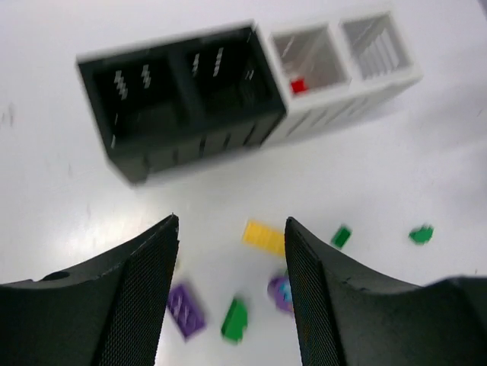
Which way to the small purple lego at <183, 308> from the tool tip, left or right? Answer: Left
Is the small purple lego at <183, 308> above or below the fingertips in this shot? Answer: Below
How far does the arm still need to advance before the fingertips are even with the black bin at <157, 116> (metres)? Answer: 0.244 m
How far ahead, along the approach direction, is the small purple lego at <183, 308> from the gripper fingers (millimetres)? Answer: 32 mm
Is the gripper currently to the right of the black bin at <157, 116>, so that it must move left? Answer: Yes
